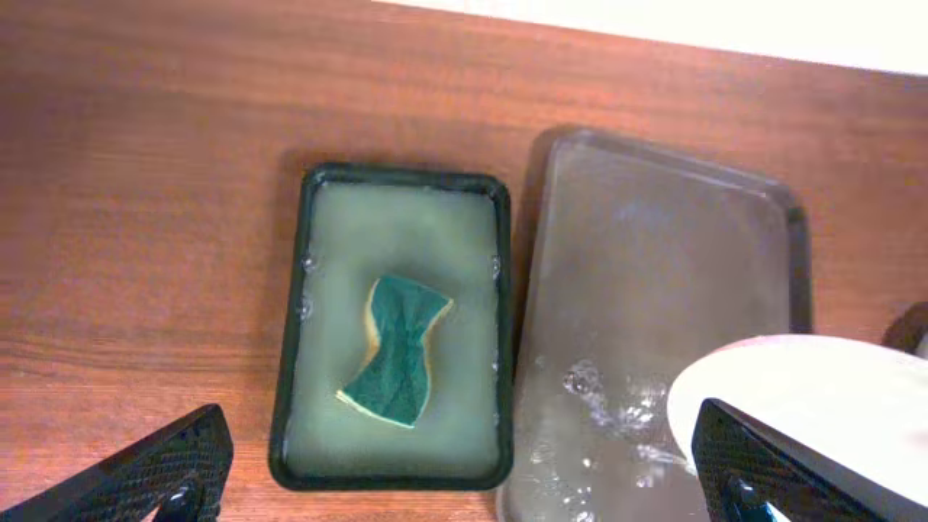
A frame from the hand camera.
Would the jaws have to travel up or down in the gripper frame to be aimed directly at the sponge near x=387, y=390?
down
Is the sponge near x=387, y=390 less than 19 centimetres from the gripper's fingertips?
no
